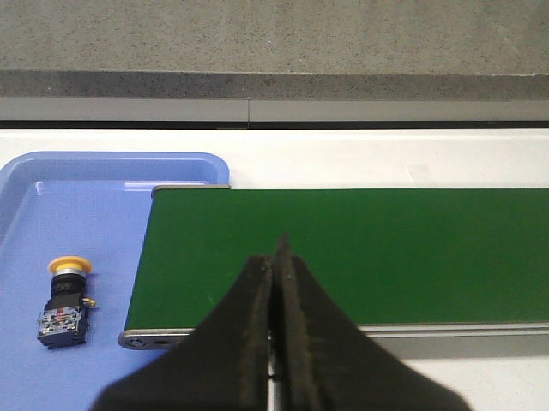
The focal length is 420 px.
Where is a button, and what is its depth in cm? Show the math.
Location: (66, 300)
Edges: (59, 347), (78, 257)
Size in the image = √((78 − 59)² + (347 − 257)²) = 92 px
Real size ≈ 8.0 cm
Depth = focal length × real size ÷ size in the image = 420 × 8.0 ÷ 92 = 36.5 cm
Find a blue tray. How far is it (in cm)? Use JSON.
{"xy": [51, 205], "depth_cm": 48.3}
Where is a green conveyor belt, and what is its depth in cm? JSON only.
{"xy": [360, 253], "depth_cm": 38.5}
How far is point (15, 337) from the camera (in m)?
0.38
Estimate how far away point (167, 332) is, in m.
0.33
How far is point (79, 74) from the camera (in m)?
0.52
